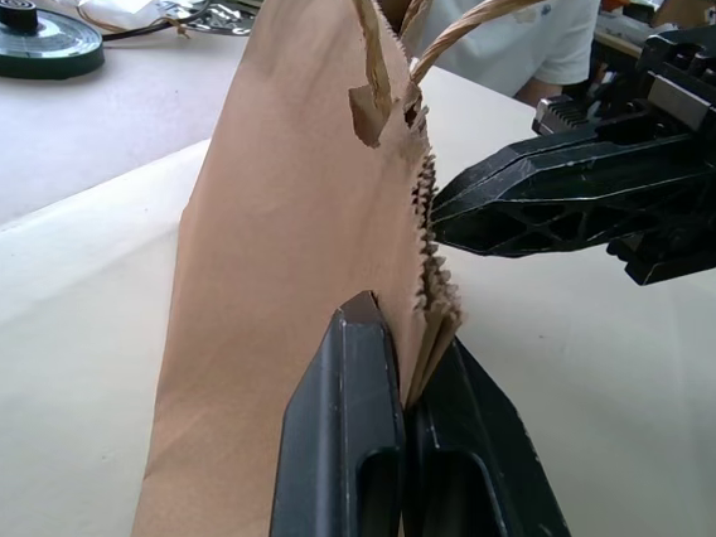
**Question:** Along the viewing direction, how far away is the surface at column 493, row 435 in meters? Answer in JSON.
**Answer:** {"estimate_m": 0.06}

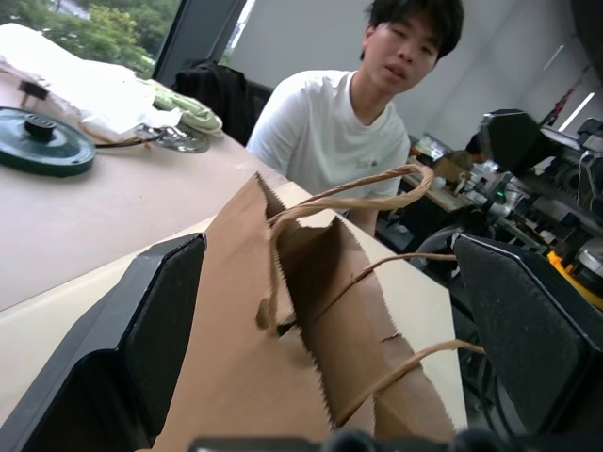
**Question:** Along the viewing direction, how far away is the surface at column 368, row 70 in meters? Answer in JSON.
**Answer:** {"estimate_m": 0.80}

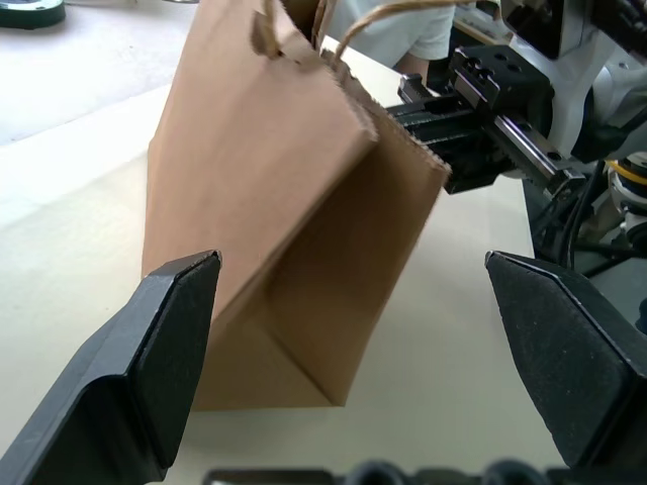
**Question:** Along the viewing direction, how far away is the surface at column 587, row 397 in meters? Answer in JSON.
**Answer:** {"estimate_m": 0.07}

